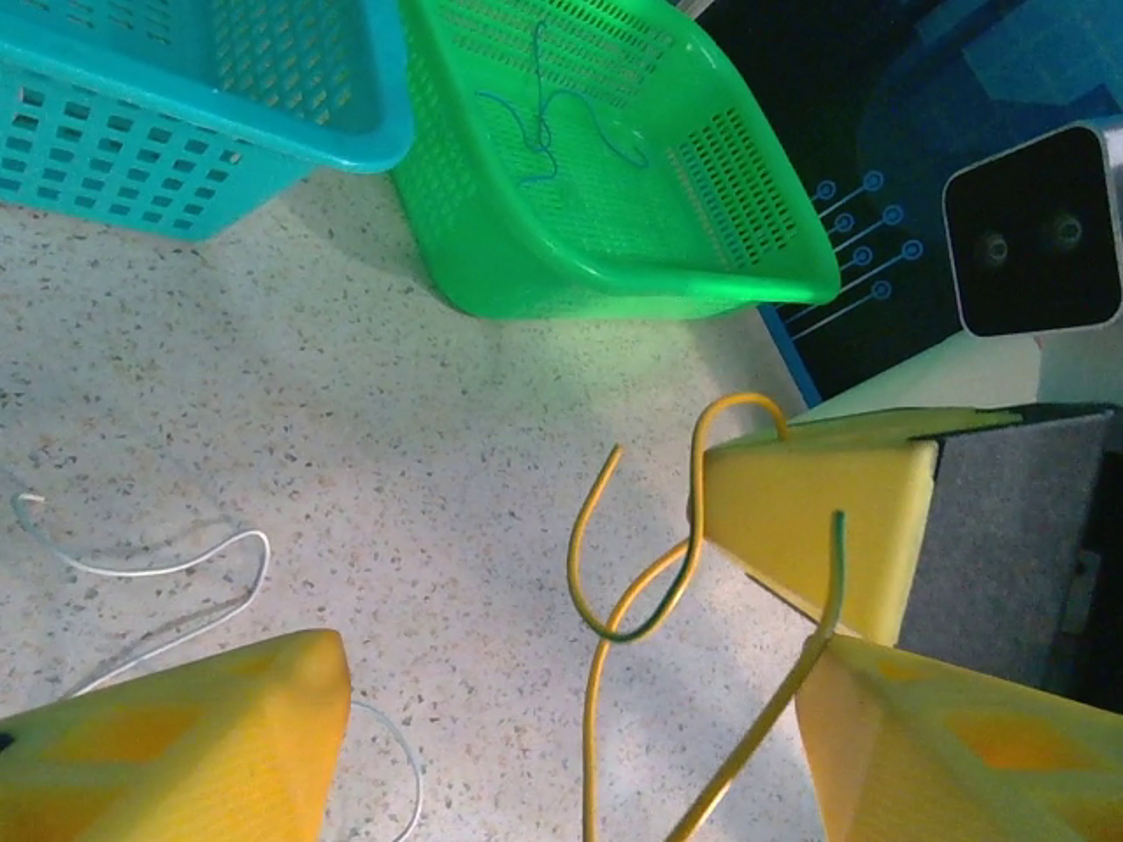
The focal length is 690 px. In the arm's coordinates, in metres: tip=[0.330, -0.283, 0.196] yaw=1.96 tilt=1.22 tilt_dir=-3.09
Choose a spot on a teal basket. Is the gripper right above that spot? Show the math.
Teal basket: pixel (178, 153)
Where the gripper would land: (172, 791)
Offset right in the image: about -0.075 m
Offset up in the image: about 0.170 m
Image right, in the arm's axes = (cos(yaw), sin(yaw)) = (cos(1.96), sin(1.96)) = (-0.379, 0.925)
Image up, in the arm's axes = (-sin(yaw), cos(yaw)) = (-0.925, -0.379)
Move = offset right * image right + offset up * image up = -0.075 * (-0.379, 0.925) + 0.170 * (-0.925, -0.379) = (-0.129, -0.134) m
Goal = tip + move = (0.330, -0.283) + (-0.129, -0.134) = (0.201, -0.417) m
Distance to move = sqrt((-0.129)^2 + (-0.134)^2) = 0.186 m
Lined up (within 0.02 m)? 0.186 >= 0.02, so no
